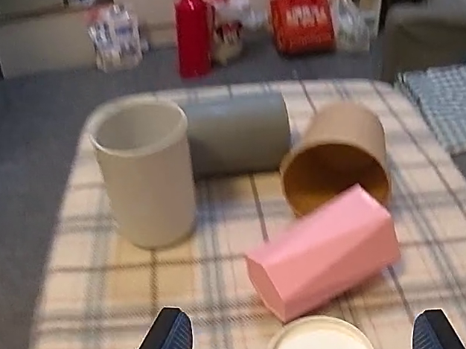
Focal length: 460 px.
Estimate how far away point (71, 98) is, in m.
1.550
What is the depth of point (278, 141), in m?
0.412
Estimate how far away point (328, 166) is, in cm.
43.4
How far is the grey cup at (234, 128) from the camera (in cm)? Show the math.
True span: about 7.7 cm
Edges: (230, 93), (240, 175)
Span in pixels = sqrt((240 - 230)^2 + (175 - 93)^2) = 83 px
Depth = focal length * true span / span in pixels = 460 * 7.7 / 83 = 42.7 cm
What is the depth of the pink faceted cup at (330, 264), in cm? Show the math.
True span: about 6.1 cm
Edges: (302, 217), (346, 291)
Span in pixels = sqrt((346 - 302)^2 + (291 - 217)^2) = 86 px
Depth = focal length * true span / span in pixels = 460 * 6.1 / 86 = 32.6 cm
